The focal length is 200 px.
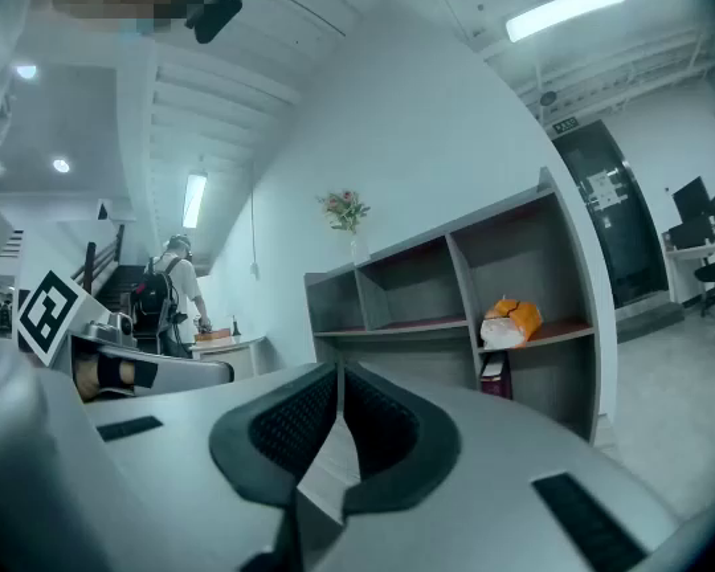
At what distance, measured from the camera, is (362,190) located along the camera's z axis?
790 millimetres

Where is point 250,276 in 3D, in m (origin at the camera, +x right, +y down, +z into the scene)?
(-1.010, -0.081, 1.745)

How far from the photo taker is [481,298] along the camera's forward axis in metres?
0.52

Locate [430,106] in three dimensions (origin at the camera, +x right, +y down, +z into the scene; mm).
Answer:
(281, -642, 541)

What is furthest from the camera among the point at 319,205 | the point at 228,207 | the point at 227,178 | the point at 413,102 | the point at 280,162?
the point at 228,207

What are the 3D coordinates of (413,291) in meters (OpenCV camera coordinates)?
(0.189, 0.021, 0.665)

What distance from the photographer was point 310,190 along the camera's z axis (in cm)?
105.5

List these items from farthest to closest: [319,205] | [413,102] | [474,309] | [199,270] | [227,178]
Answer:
[199,270] > [227,178] > [319,205] > [413,102] > [474,309]

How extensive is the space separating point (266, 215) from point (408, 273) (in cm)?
135.0

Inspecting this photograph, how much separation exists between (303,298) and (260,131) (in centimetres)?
178.6

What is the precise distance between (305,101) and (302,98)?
81 mm

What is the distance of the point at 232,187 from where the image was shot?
2.08 meters

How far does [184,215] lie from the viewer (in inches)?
72.78

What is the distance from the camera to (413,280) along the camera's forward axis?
0.66m

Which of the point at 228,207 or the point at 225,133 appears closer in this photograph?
the point at 225,133

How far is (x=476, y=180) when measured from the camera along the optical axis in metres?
0.49

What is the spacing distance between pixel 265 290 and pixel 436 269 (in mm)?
1343

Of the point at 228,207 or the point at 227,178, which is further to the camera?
the point at 228,207

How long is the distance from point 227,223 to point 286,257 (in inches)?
71.04

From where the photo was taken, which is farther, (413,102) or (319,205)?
(319,205)

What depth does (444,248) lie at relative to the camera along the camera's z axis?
580mm

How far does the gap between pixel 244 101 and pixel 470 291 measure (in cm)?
215.3

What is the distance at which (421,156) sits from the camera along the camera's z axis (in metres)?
0.60
